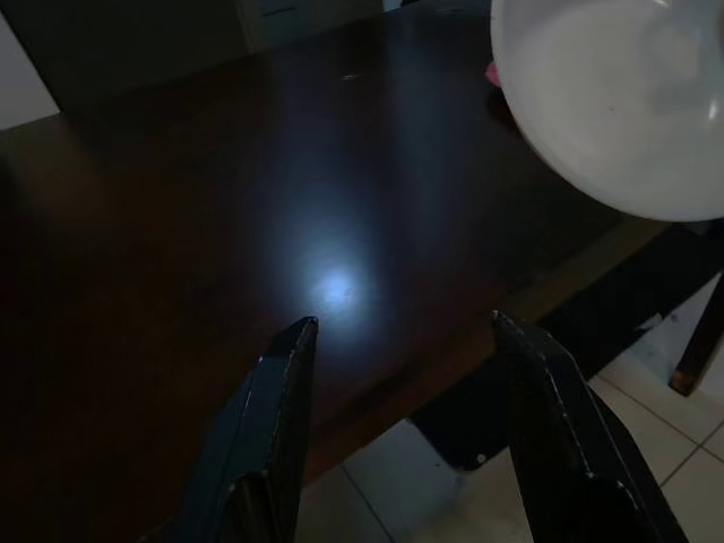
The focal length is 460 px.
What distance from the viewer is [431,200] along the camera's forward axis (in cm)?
35.6

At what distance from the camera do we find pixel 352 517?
0.82 m

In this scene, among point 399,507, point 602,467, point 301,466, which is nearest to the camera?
point 602,467

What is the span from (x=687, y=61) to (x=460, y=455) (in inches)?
32.25

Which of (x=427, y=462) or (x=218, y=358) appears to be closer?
(x=218, y=358)

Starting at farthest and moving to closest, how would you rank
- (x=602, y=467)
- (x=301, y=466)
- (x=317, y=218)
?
(x=317, y=218)
(x=301, y=466)
(x=602, y=467)

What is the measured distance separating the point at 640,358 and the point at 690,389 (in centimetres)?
10.8

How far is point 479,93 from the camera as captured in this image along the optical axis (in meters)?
0.50

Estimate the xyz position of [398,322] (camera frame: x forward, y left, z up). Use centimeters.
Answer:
(26.4, -1.7, -3.2)

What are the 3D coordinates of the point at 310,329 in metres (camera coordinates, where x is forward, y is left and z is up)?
(0.105, 0.013, -0.014)

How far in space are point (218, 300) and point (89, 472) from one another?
11.7 centimetres

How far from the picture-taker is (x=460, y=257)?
30.0 cm

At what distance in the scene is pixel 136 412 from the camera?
23.8cm

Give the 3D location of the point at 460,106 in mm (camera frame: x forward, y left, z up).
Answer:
(478, -95, 165)

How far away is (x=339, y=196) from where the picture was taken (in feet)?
1.25

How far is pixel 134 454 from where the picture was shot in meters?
0.22

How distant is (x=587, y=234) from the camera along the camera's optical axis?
0.952 ft

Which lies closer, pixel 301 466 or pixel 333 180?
pixel 301 466

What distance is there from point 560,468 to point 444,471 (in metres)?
0.87

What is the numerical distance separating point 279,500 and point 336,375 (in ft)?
0.56

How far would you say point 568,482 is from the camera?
7.0cm

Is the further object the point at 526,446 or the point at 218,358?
the point at 218,358
